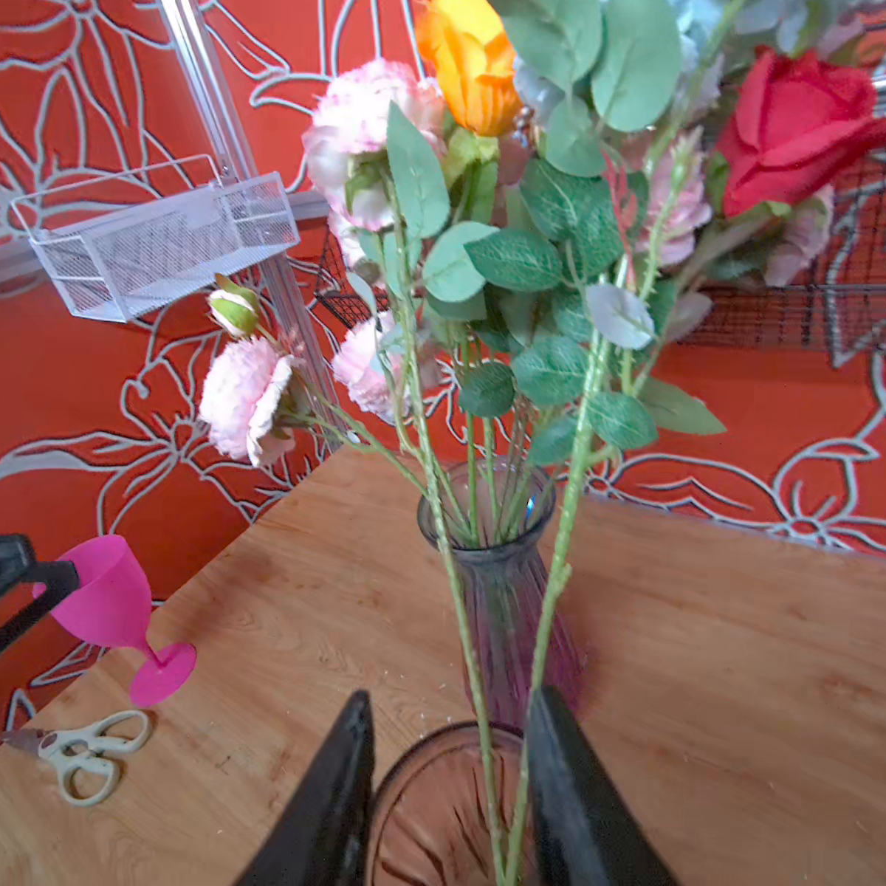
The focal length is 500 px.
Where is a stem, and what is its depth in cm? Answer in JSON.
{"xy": [561, 567], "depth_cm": 20.4}
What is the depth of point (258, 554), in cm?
71.8
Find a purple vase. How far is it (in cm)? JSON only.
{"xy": [502, 570], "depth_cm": 34.3}
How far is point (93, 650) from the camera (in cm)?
66.8
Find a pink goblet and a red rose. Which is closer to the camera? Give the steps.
Pink goblet: pixel (103, 613), depth ≈ 48.7 cm
Red rose: pixel (802, 127), depth ≈ 17.7 cm
Compare the depths: 17.7 < 48.7
Answer: red rose
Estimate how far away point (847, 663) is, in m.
0.425
